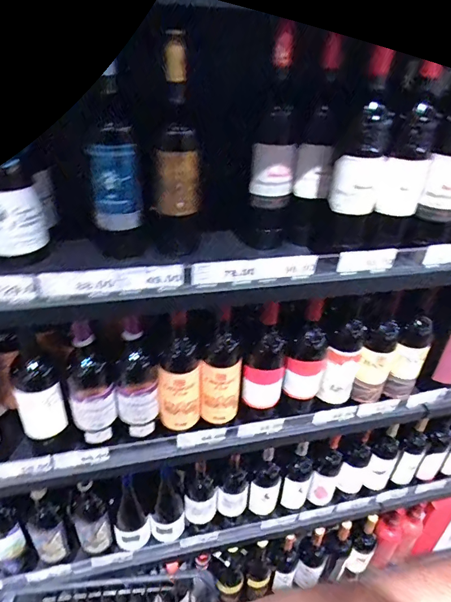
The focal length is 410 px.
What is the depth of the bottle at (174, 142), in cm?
59.5
